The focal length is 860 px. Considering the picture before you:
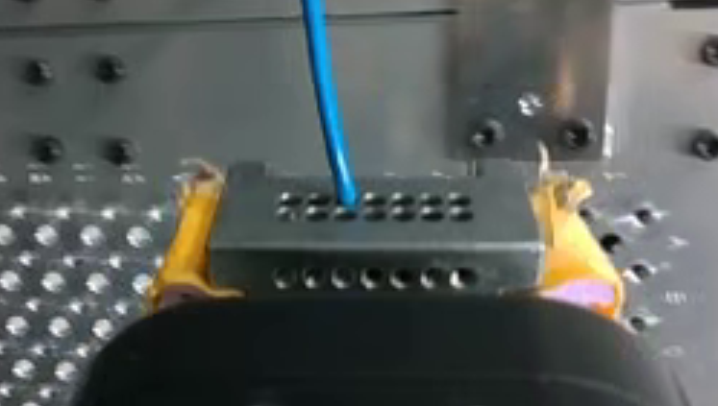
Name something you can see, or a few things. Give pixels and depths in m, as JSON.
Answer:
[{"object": "connector", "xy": [373, 228], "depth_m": 0.114}]

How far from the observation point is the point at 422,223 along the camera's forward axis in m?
0.115

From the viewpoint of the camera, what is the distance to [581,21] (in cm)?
28.7

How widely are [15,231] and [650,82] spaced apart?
9.89 inches

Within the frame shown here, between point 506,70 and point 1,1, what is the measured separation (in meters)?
0.192

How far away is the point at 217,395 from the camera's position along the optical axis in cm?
7.5

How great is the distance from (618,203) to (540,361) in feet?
0.770

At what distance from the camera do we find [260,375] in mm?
78

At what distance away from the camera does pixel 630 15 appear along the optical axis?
0.287 metres

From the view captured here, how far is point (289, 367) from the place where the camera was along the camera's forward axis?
0.258ft

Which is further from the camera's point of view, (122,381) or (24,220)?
(24,220)

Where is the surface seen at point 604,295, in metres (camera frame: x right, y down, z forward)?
(0.033, 0.012, 0.115)

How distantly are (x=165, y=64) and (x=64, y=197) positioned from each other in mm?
71

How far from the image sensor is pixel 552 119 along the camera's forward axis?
0.969 feet

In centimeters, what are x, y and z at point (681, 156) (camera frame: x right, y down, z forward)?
(10.8, -1.5, 29.4)

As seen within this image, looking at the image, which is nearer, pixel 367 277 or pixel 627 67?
pixel 367 277

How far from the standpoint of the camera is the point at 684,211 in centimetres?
29.7

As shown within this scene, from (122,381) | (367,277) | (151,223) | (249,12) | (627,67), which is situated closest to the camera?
(122,381)
